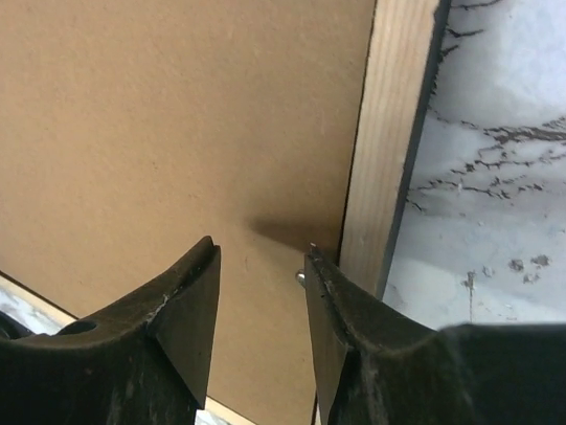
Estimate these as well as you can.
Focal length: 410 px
What's the distance from my viewpoint to the spot at pixel <203, 309>?
A. 640 millimetres B. 363 millimetres C. 206 millimetres D. 116 millimetres
D
Determine whether the spot at pixel <247, 217> is positioned farther from the camera than the spot at pixel <311, 114>.
A. Yes B. No
A
Let me know the depth of the spot at pixel <561, 0>.
A. 47 millimetres B. 97 millimetres
B
What depth would a depth sensor at the camera report for the spot at pixel <511, 104>?
A. 164 millimetres B. 78 millimetres C. 238 millimetres D. 113 millimetres
D
Find the distance between the spot at pixel <424, 82> and the camera.
A. 171 millimetres B. 65 millimetres C. 105 millimetres
C
Tell me the distance from the viewpoint to the spot at pixel <200, 320>.
A. 112 millimetres B. 24 millimetres C. 52 millimetres D. 11 millimetres
A
